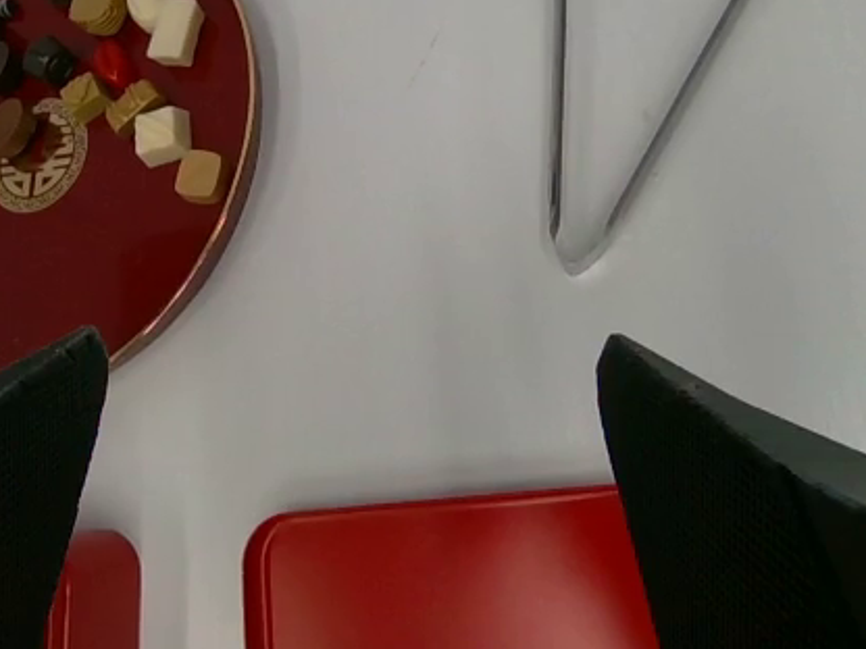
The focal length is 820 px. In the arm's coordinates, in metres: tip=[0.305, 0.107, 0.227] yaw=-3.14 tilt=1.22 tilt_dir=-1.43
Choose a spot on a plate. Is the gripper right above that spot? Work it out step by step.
Plate: pixel (84, 238)
Going straight down, the gripper lands at: (534, 451)
Offset right in the image ≈ -0.233 m
Offset up in the image ≈ 0.115 m
Image right, in the arm's axes = (cos(yaw), sin(yaw)) = (cos(-3.14), sin(-3.14)) = (-1.000, -0.002)
Image up, in the arm's axes = (-sin(yaw), cos(yaw)) = (0.002, -1.000)
Move = offset right · image right + offset up · image up = -0.233 · (-1.000, -0.002) + 0.115 · (0.002, -1.000) = (0.233, -0.115) m
Target = tip + move = (0.305, 0.107) + (0.233, -0.115) = (0.538, -0.008) m
Length of the move = √(0.233² + (-0.115)²) = 0.260 m
Lined up (within 0.02 m)? 0.260 ≥ 0.02, so no
